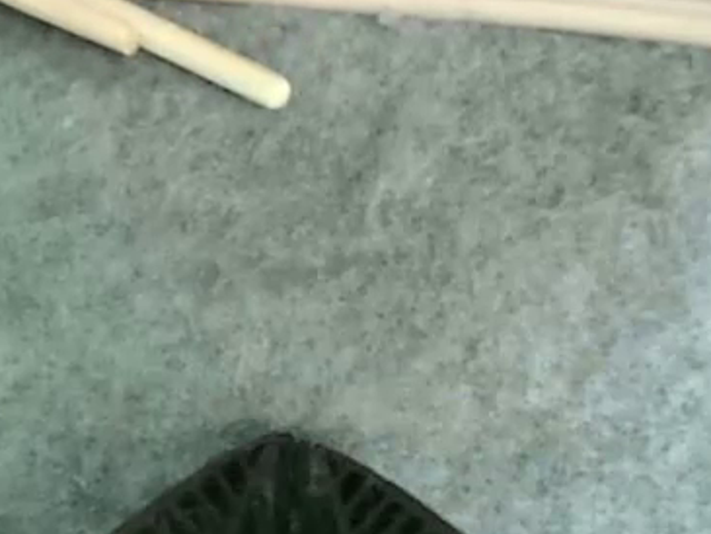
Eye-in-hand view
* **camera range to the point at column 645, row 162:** 6 in
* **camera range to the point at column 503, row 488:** 6 in
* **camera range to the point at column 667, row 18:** 6 in
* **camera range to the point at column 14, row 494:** 6 in
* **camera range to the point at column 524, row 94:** 6 in
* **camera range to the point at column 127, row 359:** 6 in
